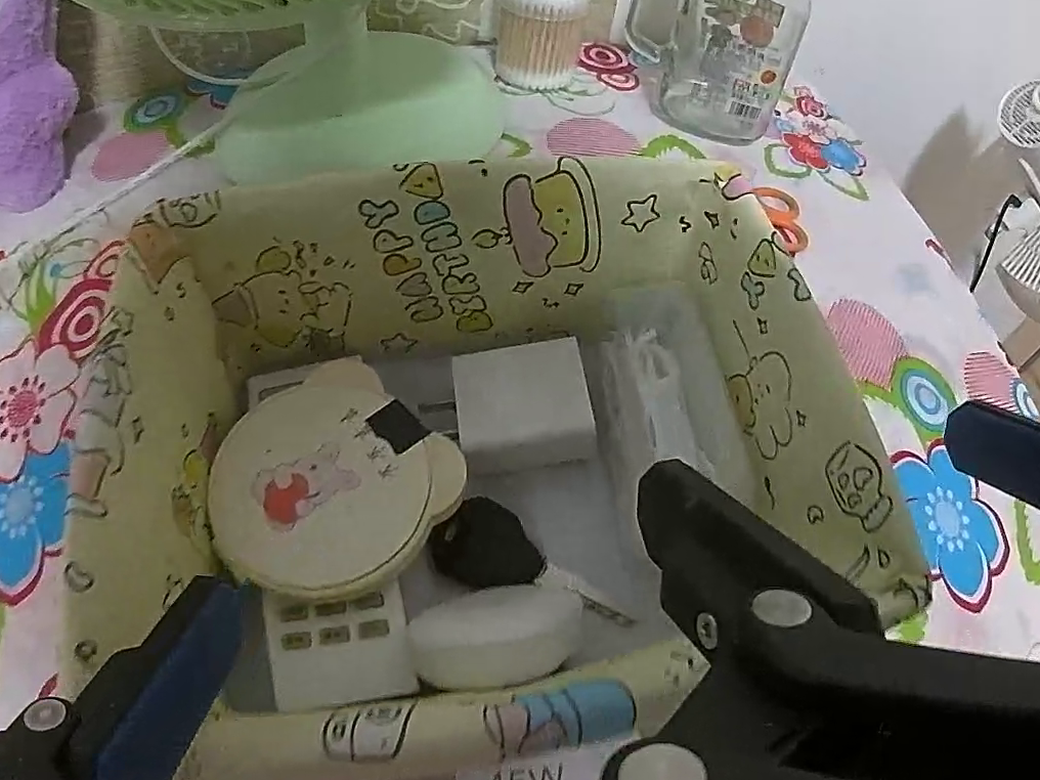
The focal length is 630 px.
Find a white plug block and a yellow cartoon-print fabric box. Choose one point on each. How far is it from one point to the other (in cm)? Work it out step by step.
White plug block: pixel (522, 397), depth ≈ 21.1 cm
Yellow cartoon-print fabric box: pixel (414, 259), depth ≈ 19.7 cm
Gap across the image ≈ 5.6 cm
Depth gap = 21.1 - 19.7 = 1.4 cm
Distance = √(gap across the image² + depth gap²) = √(5.6² + 1.4²) = 5.8 cm
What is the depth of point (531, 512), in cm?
21.7
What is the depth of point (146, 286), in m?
0.159
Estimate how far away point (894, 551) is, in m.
0.126
